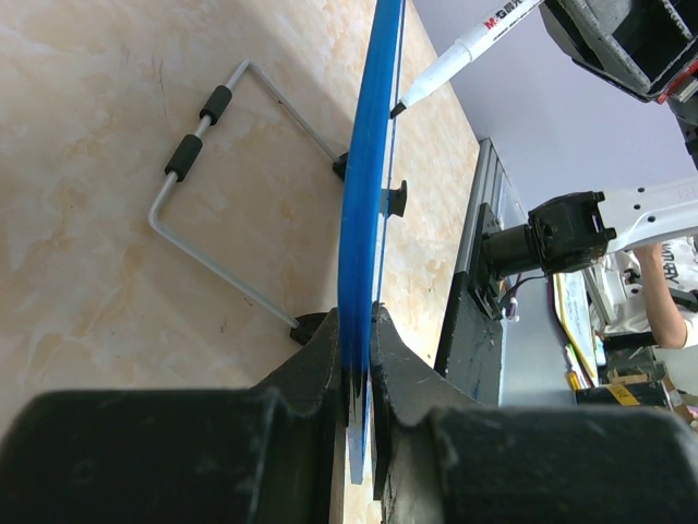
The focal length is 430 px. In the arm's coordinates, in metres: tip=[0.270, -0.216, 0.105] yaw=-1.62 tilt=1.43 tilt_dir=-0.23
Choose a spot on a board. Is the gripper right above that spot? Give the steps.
Board: pixel (368, 209)
Where the gripper would land: (203, 359)
Error right in the image ≈ -0.056 m, ignoring height (the point only appears right of the landing spot because of the viewpoint)
Error up in the image ≈ -0.005 m, ignoring height (the point only appears above the landing spot because of the viewpoint)
Image right, in the arm's axes = (cos(yaw), sin(yaw)) = (cos(-1.62), sin(-1.62)) = (-0.049, -0.999)
Image up, in the arm's axes = (-sin(yaw), cos(yaw)) = (0.999, -0.049)
Move = error right × image right + error up × image up = -0.056 × (-0.049, -0.999) + (-0.005) × (0.999, -0.049) = (-0.002, 0.056) m
Target = tip + move = (0.270, -0.216) + (-0.002, 0.056) = (0.268, -0.160) m
Distance to move = √((-0.002)² + 0.056²) = 0.056 m
Lined up (within 0.02 m)? 0.056 ≥ 0.02, so no
